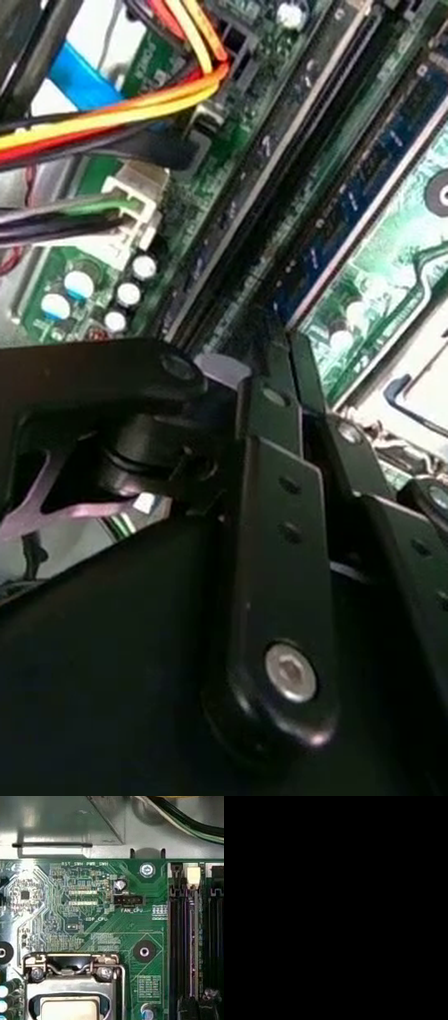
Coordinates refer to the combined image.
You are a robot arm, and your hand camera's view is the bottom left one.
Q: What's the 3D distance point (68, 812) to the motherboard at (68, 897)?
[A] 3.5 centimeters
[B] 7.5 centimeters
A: B
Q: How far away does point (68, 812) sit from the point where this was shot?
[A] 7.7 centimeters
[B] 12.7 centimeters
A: B
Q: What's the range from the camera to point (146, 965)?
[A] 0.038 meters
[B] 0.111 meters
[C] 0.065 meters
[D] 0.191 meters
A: D
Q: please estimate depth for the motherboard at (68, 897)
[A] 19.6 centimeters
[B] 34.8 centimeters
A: A
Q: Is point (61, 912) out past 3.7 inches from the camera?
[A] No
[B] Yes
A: B
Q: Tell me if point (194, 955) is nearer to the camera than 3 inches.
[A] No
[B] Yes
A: A
